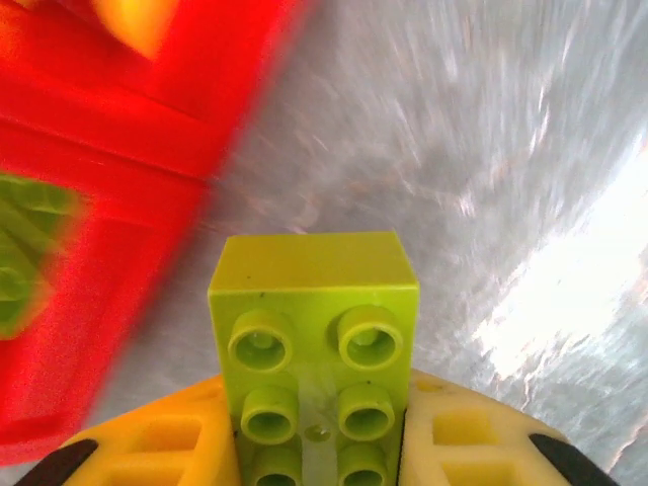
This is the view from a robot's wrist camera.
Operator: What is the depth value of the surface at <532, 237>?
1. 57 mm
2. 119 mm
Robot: 2.
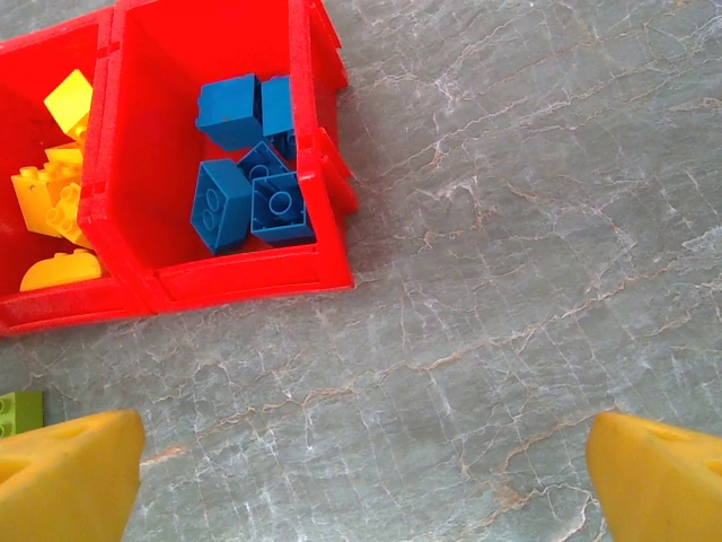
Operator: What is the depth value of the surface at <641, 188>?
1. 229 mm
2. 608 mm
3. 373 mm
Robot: 1.
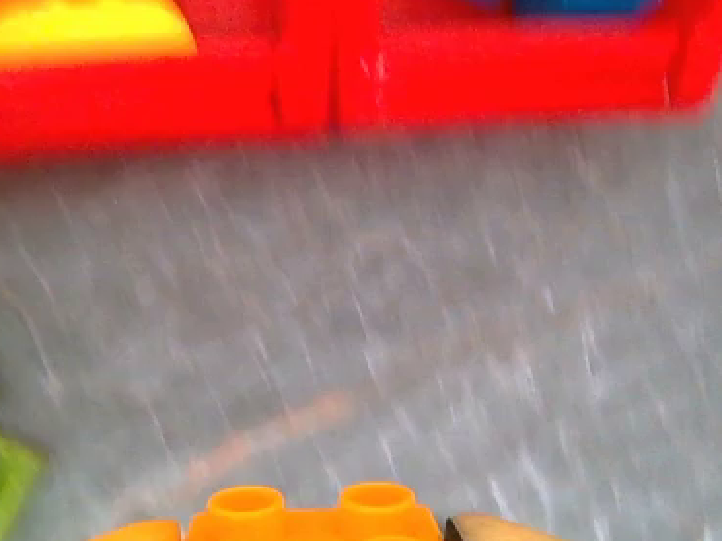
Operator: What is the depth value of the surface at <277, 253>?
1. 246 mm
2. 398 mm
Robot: 1.
